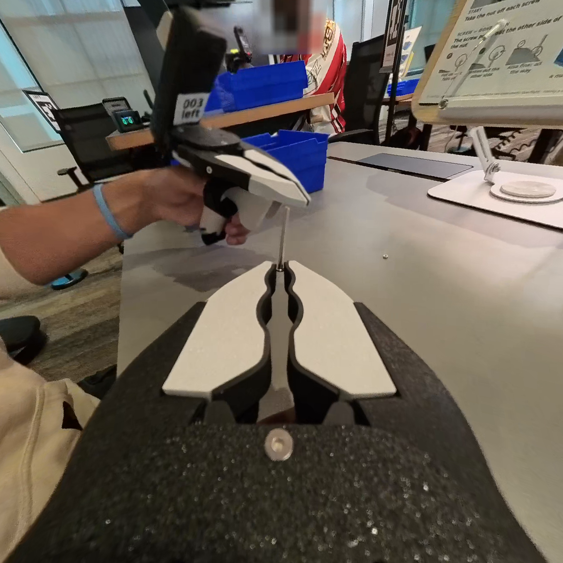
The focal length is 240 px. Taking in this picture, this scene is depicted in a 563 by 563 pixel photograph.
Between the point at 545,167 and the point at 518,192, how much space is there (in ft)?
0.59

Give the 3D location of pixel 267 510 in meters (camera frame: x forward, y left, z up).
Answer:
(0.041, 0.002, -0.040)

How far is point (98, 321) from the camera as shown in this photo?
4.663ft

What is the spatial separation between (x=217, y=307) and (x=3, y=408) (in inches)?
12.35

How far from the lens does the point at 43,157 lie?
3658mm

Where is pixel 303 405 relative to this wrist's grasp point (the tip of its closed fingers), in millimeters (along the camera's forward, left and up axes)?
(28, -17, -100)

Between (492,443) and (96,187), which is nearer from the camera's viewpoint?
(492,443)

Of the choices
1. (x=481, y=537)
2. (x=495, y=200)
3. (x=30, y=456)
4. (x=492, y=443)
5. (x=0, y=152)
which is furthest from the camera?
(x=0, y=152)

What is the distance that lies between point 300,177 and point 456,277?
0.34 metres

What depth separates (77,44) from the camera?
3.31 m

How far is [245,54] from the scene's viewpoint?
0.89 m

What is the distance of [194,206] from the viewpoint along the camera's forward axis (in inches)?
11.38

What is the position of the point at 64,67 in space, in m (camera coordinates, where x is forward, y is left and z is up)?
(3.363, 3.087, 3.054)

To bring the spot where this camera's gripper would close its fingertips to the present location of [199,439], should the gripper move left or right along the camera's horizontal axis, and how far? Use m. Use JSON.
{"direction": "left", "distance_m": 0.017}

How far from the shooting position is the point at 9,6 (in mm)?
2944

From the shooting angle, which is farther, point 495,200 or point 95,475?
point 495,200

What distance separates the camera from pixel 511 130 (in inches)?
81.48

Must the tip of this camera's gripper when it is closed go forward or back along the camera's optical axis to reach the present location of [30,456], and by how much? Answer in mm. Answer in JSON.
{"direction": "forward", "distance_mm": 86}

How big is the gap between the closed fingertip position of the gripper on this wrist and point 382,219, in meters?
0.29

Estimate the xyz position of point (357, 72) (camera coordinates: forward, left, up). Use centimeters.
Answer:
(142.9, -45.7, 126.4)

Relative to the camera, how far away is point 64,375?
3.769 ft

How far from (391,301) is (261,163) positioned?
19.1cm

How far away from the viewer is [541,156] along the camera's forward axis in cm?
171.0

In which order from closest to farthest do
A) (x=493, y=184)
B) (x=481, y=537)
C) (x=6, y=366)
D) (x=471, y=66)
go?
(x=481, y=537) < (x=6, y=366) < (x=471, y=66) < (x=493, y=184)

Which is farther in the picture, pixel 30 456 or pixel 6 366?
pixel 6 366

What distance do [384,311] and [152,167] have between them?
918 mm

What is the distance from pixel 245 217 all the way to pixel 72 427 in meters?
0.33
